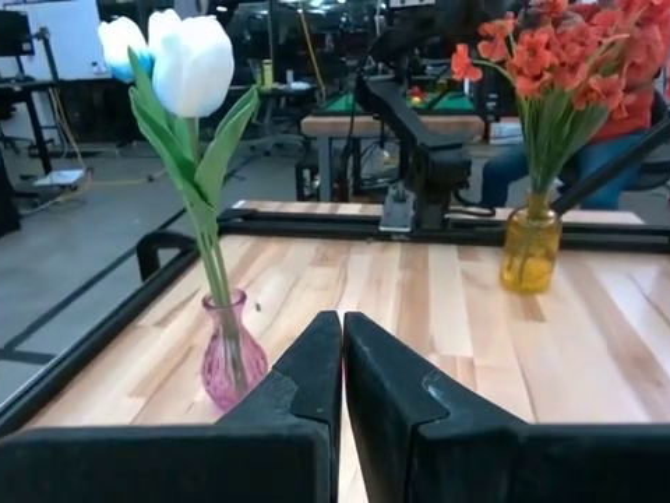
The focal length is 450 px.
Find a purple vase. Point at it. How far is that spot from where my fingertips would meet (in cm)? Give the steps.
Where the fingertips would meet: pixel (341, 335), depth ~ 11.0 cm
Purple vase: pixel (233, 365), depth ~ 39.1 cm
Forward = object depth - fingertip depth = 39.1 - 11.0 = 28.1 cm
Right of the fingertips ~ -6.7 cm
Down from the fingertips ~ 7.5 cm
Total distance = sqrt(forward**2 + right**2 + down**2) = sqrt(28.1**2 + (-6.7)**2 + 7.5**2) = 29.8 cm
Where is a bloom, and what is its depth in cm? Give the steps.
Location: (193, 50)
Edges: (155, 64), (233, 64)
Apparent span = 233 - 155 = 78 px
Actual span ~ 3.5 cm
Depth = focal length * actual span / apparent span = 450 * 3.5 / 78 = 20.2 cm
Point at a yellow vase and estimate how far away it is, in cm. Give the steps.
Location: (535, 222)
Edges: (525, 293), (538, 194)
Apparent span = sqrt((538 - 525)**2 + (293 - 194)**2) = 100 px
Actual span ~ 12.5 cm
Depth = focal length * actual span / apparent span = 450 * 12.5 / 100 = 56.2 cm
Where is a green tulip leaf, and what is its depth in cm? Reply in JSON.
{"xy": [221, 148], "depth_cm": 24.6}
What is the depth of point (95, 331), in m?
0.516
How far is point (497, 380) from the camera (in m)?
0.435
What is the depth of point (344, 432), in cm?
38.3
